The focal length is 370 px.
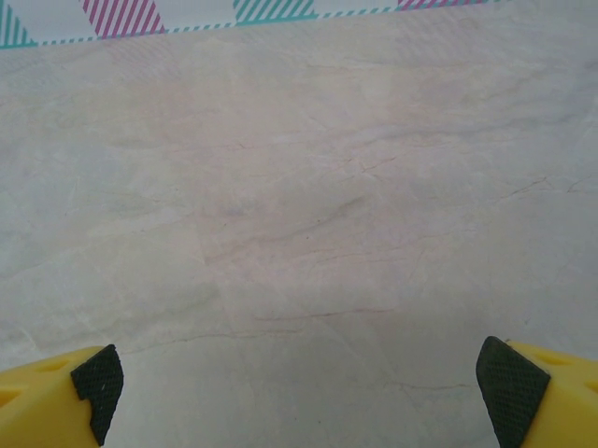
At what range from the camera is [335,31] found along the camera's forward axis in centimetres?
34.5

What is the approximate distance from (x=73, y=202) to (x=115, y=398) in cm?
19.3

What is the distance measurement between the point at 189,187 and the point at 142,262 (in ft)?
0.194

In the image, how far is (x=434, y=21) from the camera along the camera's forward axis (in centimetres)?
33.4

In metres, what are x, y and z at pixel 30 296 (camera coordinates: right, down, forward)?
(-0.145, 0.039, 0.199)

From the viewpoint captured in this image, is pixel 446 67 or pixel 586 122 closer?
pixel 586 122

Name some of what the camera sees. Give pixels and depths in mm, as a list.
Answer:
- plaid wall (112,19): 419 mm

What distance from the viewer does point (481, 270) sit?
0.573 feet

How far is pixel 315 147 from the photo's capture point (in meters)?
0.245

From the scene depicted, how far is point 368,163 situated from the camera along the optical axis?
0.752 feet

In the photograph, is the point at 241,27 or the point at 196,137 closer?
the point at 196,137

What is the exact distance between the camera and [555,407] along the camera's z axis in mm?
67

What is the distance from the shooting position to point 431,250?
0.606 ft

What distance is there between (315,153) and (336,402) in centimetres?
15.2

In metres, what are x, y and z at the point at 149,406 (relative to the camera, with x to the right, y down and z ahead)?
(-0.062, 0.077, 0.155)

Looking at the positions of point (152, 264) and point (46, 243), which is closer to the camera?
point (152, 264)

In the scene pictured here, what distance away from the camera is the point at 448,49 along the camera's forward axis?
0.987ft

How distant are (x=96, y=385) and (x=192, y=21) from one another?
428mm
